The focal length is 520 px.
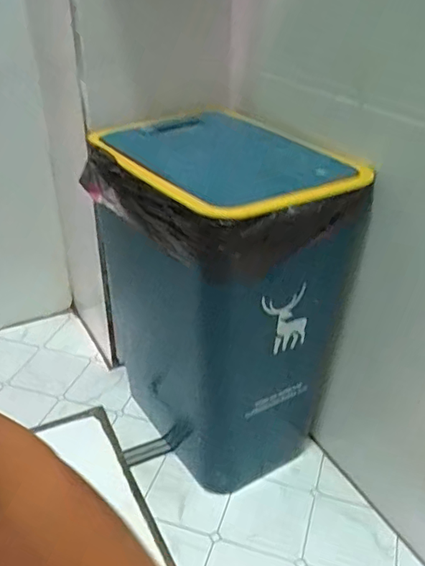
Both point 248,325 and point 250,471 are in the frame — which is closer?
point 248,325

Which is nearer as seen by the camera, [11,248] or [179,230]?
[179,230]

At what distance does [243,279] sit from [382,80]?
17.9cm

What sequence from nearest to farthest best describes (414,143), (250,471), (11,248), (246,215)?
1. (246,215)
2. (414,143)
3. (250,471)
4. (11,248)

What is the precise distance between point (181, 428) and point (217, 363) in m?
0.163

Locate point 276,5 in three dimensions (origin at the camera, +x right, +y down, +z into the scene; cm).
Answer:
(5.6, -24.5, 48.9)

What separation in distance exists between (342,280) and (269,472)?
247 mm

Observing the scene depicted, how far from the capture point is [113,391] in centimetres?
68.3

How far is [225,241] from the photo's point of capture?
38.0cm

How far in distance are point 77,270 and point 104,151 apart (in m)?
0.335

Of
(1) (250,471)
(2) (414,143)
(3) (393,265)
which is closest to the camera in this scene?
(2) (414,143)

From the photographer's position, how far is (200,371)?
1.729 ft

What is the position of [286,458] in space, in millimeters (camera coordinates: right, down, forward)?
(86, 206, 590)

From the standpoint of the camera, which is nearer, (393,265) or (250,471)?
(393,265)

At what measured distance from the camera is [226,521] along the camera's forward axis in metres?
0.528

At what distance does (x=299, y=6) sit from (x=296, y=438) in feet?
1.390

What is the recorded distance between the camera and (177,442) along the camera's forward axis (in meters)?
0.615

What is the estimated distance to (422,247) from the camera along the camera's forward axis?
0.474 meters

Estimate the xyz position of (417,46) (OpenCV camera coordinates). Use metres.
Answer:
(0.123, -0.140, 0.328)

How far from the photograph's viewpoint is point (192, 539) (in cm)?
50.9

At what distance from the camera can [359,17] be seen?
0.338m

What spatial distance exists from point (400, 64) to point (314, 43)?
0.102m

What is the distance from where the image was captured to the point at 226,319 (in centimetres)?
45.1
